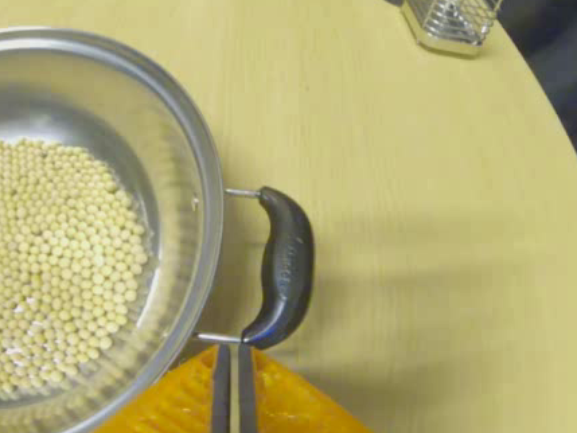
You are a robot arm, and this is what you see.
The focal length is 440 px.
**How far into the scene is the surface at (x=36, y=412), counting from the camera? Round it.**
0.16 metres

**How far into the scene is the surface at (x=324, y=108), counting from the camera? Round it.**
0.32 metres

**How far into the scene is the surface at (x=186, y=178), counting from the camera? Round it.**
0.20 metres

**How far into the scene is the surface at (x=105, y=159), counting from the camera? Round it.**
0.26 metres

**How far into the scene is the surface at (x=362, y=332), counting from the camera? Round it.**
0.23 metres

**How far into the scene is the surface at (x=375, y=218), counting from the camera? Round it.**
0.27 metres

